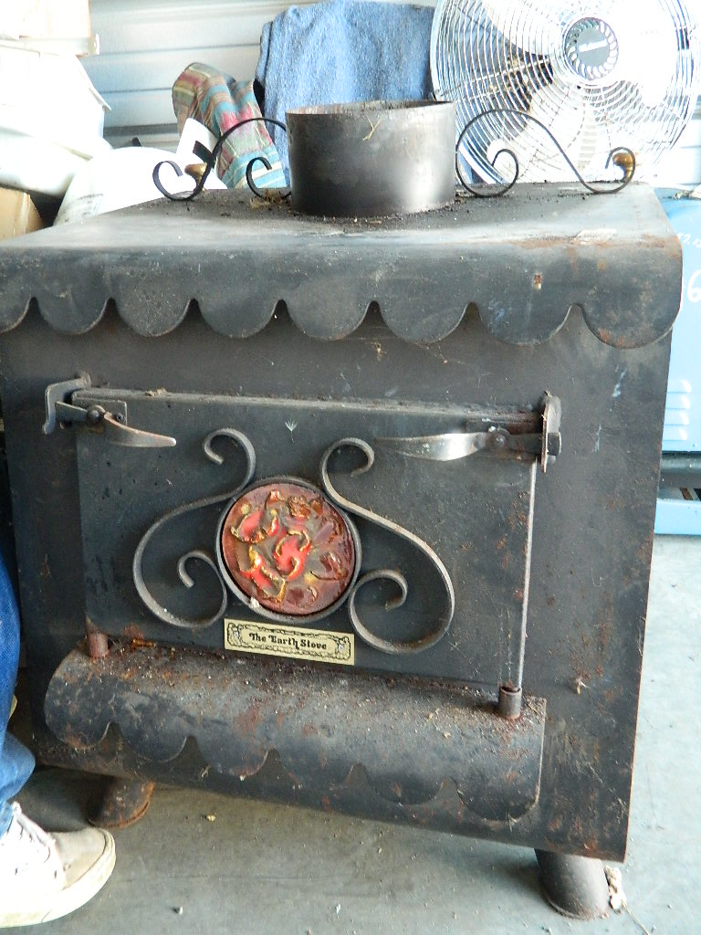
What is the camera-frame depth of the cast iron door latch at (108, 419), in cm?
77.6
